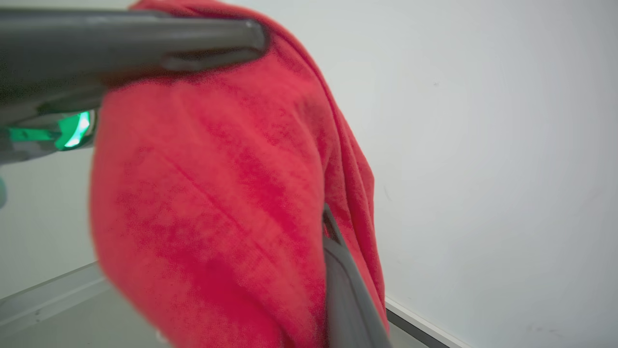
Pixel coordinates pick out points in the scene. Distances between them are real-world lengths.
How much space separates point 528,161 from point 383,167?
261mm

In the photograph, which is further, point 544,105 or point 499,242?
point 499,242

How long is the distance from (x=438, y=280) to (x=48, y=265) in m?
0.985

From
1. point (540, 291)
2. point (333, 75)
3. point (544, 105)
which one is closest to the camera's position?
point (544, 105)

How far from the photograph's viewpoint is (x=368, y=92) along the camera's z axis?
20.50 inches

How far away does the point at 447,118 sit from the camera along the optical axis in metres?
0.435

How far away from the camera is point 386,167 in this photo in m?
0.549

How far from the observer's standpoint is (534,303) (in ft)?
1.401

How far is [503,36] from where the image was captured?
346 millimetres

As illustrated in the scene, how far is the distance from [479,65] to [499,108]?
8.1cm

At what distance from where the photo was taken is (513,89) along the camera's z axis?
1.175 ft

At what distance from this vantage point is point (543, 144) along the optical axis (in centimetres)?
35.4

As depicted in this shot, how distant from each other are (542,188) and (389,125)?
0.289m

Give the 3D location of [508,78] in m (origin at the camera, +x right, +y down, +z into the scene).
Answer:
(0.323, -0.185, 0.359)

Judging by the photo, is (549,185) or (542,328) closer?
(549,185)

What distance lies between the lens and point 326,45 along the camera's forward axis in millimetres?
555

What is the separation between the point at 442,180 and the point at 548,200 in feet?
0.544

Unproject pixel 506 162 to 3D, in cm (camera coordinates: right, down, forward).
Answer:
(34.6, -5.5, 39.4)

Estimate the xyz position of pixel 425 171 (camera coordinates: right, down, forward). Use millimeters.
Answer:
(250, -48, 492)

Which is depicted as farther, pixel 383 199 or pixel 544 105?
pixel 383 199

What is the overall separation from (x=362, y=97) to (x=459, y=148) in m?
0.231

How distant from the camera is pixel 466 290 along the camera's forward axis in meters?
0.511

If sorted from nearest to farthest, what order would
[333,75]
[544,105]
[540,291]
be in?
1. [544,105]
2. [540,291]
3. [333,75]
